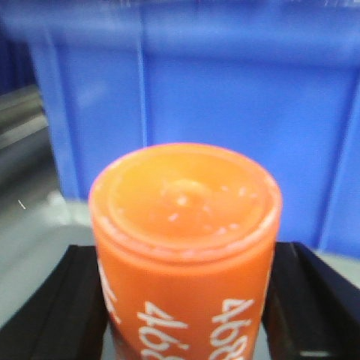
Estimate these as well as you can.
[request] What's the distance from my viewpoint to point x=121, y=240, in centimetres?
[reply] ~7.1 centimetres.
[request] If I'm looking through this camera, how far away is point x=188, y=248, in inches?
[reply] ~2.7 inches.
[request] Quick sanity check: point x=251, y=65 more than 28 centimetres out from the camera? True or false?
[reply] False.
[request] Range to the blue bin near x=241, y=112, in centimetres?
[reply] ~24.6 centimetres.
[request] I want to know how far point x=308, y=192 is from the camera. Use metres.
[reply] ~0.260 metres.
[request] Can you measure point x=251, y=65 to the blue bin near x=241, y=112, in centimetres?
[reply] ~3.3 centimetres.
